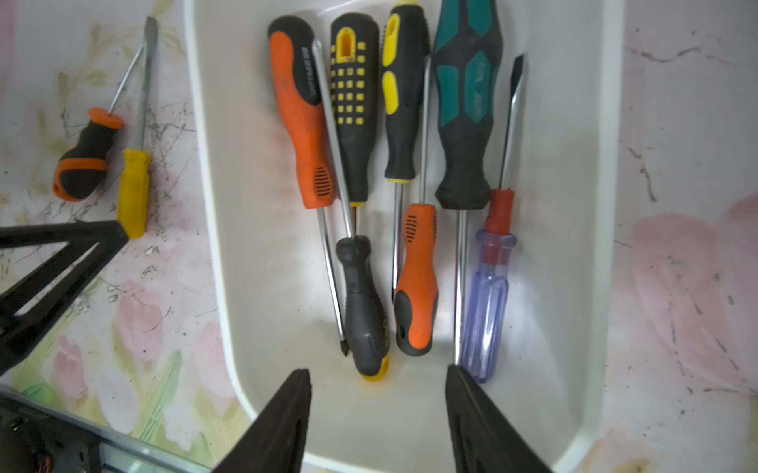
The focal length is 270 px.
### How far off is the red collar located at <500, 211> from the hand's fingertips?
10.0 centimeters.

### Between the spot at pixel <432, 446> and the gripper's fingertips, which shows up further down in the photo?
The spot at pixel <432, 446>.

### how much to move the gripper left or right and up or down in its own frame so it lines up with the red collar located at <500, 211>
Right: 6.5 centimeters and up: 3.4 centimeters.

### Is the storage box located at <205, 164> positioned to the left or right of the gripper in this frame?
Left.

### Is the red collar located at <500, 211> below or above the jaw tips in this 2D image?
Above.

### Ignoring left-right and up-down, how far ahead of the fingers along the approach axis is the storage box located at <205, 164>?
6.2 centimeters.

